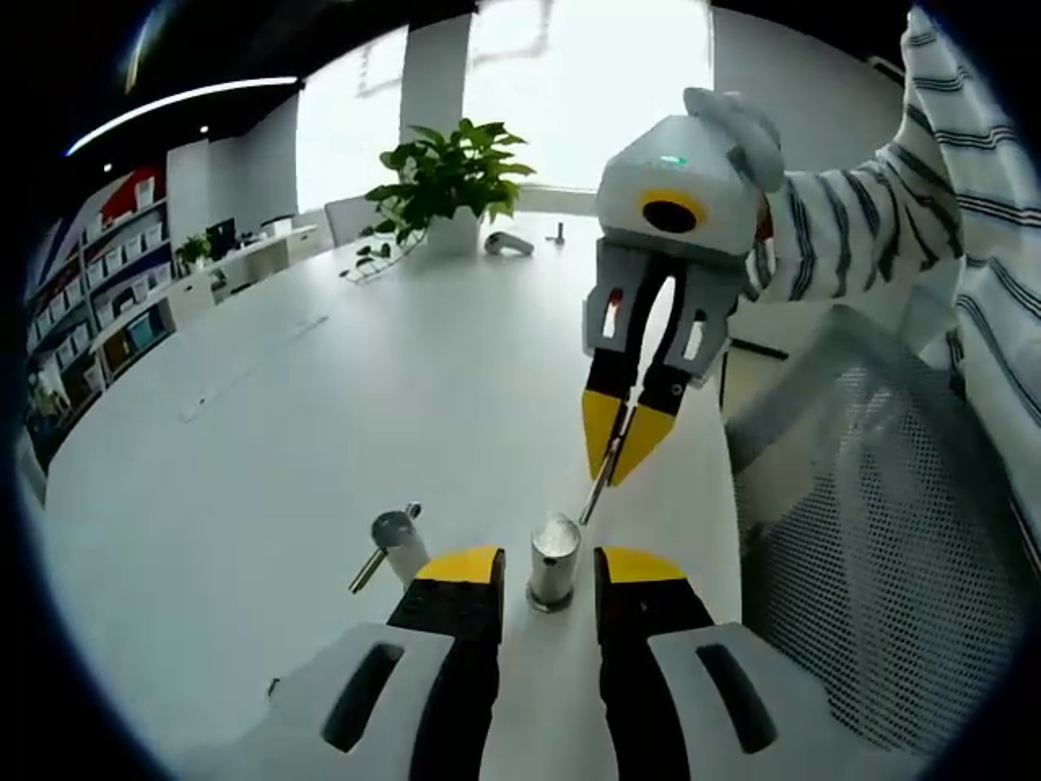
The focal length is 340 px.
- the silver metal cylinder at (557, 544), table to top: 66 mm
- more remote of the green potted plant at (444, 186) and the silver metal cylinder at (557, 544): The green potted plant
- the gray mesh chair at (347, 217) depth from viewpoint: 1296 mm
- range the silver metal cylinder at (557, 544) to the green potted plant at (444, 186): 824 mm
